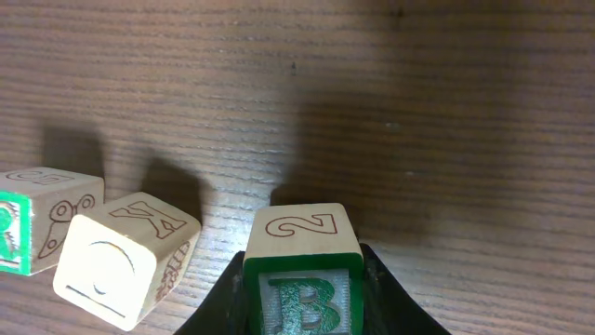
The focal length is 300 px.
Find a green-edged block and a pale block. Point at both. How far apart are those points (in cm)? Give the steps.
Green-edged block: at (15, 203), depth ≈ 9.4 cm
Pale block: at (131, 240), depth ≈ 8.9 cm
Offset across the image ≈ 4.0 cm
Depth offset = 9.4 - 8.9 = 0.5 cm
Total distance = sqrt(offset across the image^2 + depth offset^2) = sqrt(4.0^2 + 0.5^2) = 4.0 cm
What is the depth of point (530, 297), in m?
0.102
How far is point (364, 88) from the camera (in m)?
0.101
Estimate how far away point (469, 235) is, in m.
0.102
